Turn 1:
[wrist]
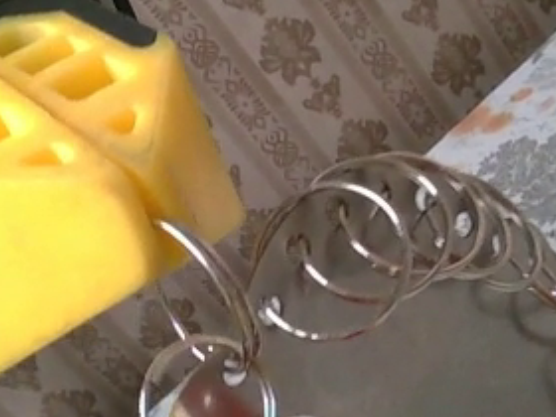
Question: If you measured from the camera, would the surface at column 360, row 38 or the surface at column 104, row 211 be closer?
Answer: The surface at column 104, row 211

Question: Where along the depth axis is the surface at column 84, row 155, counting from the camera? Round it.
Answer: About 10 cm

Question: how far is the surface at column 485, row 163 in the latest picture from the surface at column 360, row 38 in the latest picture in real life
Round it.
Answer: About 21 cm

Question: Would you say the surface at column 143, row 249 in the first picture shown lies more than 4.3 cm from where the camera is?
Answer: Yep

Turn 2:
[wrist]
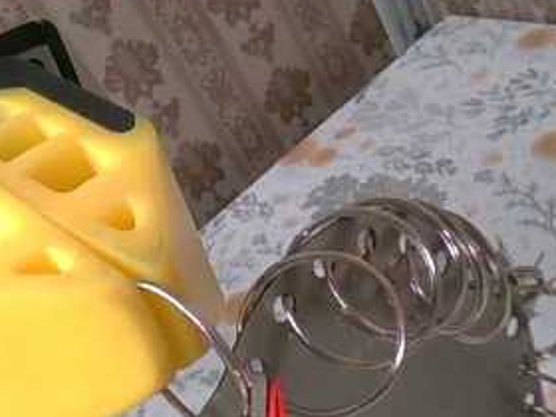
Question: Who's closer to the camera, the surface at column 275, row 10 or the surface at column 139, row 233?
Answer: The surface at column 139, row 233

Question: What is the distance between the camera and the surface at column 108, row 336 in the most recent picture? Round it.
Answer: About 9 cm

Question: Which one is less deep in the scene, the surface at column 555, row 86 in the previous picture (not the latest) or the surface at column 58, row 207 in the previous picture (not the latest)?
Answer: The surface at column 58, row 207 in the previous picture (not the latest)

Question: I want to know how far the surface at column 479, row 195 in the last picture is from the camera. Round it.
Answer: About 65 cm

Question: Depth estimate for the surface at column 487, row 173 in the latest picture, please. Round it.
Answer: About 67 cm

